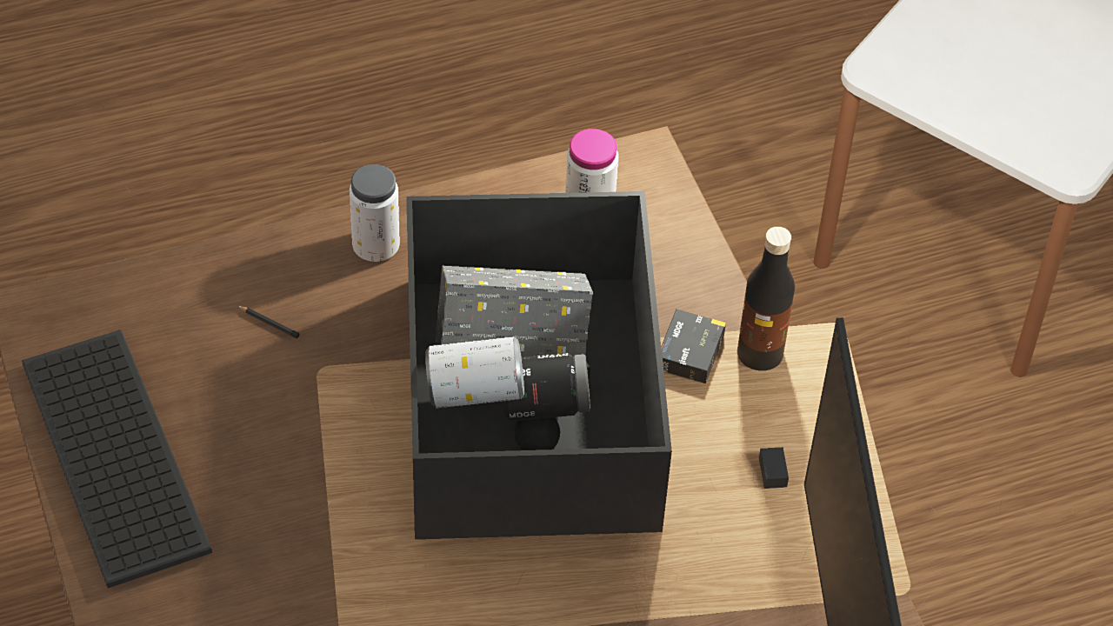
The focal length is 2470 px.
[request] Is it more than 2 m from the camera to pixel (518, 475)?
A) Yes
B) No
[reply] A) Yes
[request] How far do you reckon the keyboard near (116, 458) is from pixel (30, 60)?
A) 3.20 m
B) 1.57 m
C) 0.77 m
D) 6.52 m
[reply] B) 1.57 m
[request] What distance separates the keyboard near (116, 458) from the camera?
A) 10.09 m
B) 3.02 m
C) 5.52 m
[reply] B) 3.02 m
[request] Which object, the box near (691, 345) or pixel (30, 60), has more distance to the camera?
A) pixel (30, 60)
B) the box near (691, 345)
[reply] A) pixel (30, 60)
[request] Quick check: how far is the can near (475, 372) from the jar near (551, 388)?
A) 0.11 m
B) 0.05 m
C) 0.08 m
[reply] A) 0.11 m
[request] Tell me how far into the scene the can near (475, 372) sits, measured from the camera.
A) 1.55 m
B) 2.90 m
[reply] B) 2.90 m
